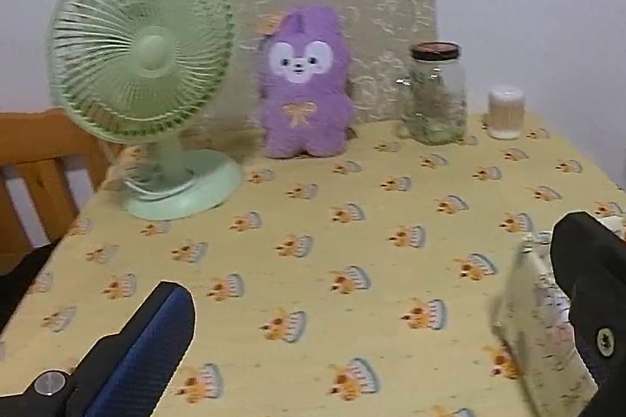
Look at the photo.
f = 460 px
If a finger tracing straight across the picture must touch the purple plush bunny before the green desk fan, does it start from the right or left?
(A) right
(B) left
(A)
Would the camera flash's light be stronger by the time it reached the green desk fan than at the purple plush bunny?
(A) yes
(B) no
(A)
Assuming identical actual sizes, which would cover more pixels: the green desk fan or the purple plush bunny?
(A) the green desk fan
(B) the purple plush bunny
(A)
If y counts upward from the bottom of the image, does max(y of the green desk fan, y of the purple plush bunny) equal the y of the green desk fan?
(A) yes
(B) no
(A)
For a narrow frame that holds only half the photo, right or left, which half should go in so the green desk fan is included?
(A) left
(B) right
(A)
